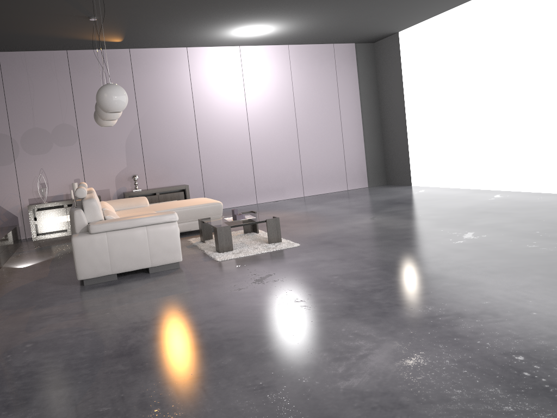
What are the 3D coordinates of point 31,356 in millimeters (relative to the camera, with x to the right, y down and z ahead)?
(-1405, 977, 2744)

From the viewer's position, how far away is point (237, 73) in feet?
29.7

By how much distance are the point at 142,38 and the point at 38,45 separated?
156 centimetres

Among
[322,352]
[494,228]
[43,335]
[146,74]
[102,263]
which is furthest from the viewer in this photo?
[146,74]

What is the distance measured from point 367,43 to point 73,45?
5721 mm

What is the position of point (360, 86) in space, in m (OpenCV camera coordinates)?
(1.72, -2.06, 10.06)

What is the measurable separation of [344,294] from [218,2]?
4562mm

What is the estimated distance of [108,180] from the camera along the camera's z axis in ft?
27.1

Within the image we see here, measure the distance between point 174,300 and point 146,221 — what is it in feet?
3.60

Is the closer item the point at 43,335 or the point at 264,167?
the point at 43,335

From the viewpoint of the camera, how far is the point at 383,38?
9.81m

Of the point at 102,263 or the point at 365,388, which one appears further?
the point at 102,263

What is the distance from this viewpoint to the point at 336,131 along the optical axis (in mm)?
9860

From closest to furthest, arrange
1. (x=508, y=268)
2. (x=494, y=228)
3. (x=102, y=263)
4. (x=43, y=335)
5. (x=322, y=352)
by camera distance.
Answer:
(x=322, y=352) → (x=43, y=335) → (x=508, y=268) → (x=102, y=263) → (x=494, y=228)

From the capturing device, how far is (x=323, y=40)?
935 cm

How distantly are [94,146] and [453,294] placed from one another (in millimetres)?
6789

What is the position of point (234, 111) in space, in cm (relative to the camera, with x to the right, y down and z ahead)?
(-83, -138, 905)

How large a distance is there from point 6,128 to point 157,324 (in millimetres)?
6099

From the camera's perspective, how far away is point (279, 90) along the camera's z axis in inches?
369

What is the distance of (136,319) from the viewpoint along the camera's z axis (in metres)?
3.20

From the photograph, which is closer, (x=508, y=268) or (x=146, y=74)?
(x=508, y=268)

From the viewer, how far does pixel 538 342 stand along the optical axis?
225 centimetres

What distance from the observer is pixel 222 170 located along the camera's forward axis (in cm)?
900
